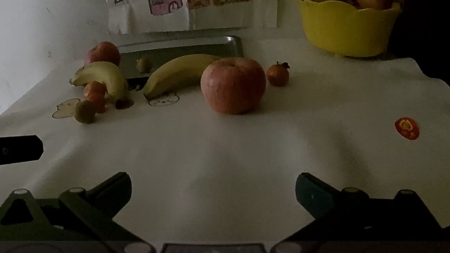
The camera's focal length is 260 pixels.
Real size question: the bowl at 335,26 or the large pink apple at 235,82, which is bigger?
The bowl
Relative to the photo, should the bowl at 335,26 be pushed down or up so it arrives at the large pink apple?
Down
Which way, left or right, should the large pink apple be dragged across the image to reach the bowl at 335,26?
Right
Looking at the picture, is the small round brown fruit at 277,73 down or up from the bowl at 335,26? Just say which.
Down
